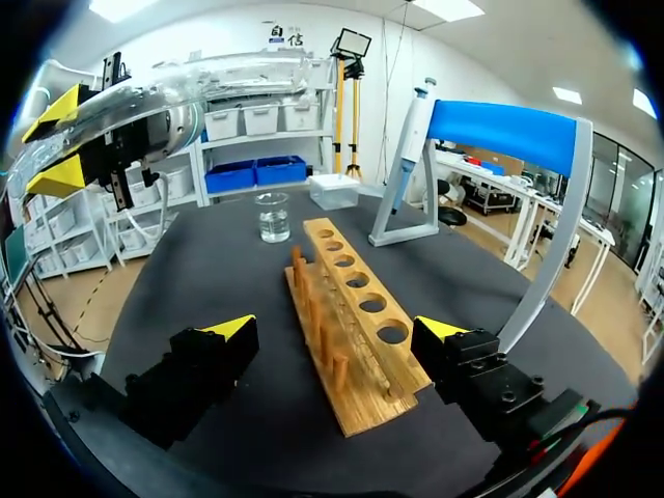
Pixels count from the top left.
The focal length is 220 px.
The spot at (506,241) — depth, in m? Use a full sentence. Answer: The range from the camera to the spot at (506,241) is 1.66 meters.
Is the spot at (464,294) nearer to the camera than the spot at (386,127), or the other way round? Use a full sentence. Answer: Depth-wise, of the spot at (386,127) and the spot at (464,294), the nearer is the spot at (464,294).
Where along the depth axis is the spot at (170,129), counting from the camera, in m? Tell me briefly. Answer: The spot at (170,129) is at a depth of 0.17 meters.
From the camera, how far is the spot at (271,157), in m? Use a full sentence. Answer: From where the picture was taken, the spot at (271,157) is about 2.10 meters away.
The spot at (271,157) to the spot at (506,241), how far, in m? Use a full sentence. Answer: The Euclidean distance from the spot at (271,157) to the spot at (506,241) measures 2.54 meters.
